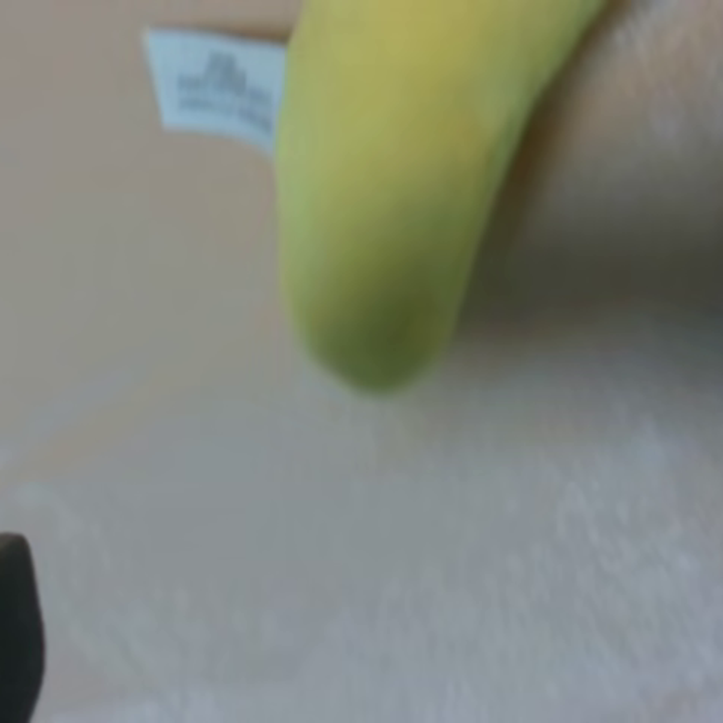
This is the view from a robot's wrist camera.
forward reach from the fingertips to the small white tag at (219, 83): 10 centimetres
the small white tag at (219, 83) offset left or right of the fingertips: 3 centimetres left
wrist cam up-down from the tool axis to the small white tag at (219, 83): 6 centimetres up
